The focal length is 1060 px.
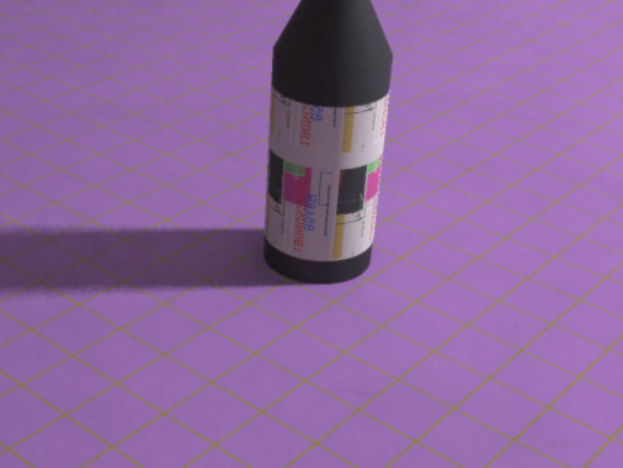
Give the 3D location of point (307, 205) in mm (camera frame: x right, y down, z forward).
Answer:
(-2, -15, 554)

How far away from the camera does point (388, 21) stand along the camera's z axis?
37.85 inches

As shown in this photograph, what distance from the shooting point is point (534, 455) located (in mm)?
468

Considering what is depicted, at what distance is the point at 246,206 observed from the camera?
2.129 ft

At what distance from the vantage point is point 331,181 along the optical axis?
0.546m

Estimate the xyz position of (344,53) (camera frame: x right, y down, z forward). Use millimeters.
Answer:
(16, -87, 517)

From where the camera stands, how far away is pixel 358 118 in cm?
53.3

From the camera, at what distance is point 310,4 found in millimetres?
520

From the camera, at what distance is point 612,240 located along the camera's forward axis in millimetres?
639

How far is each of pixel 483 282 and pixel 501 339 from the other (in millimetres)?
53

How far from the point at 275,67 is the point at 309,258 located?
10.3 centimetres

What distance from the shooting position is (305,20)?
1.709 feet

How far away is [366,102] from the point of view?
530mm

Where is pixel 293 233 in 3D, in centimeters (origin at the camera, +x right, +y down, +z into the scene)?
(-1.0, 0.0, 56.5)
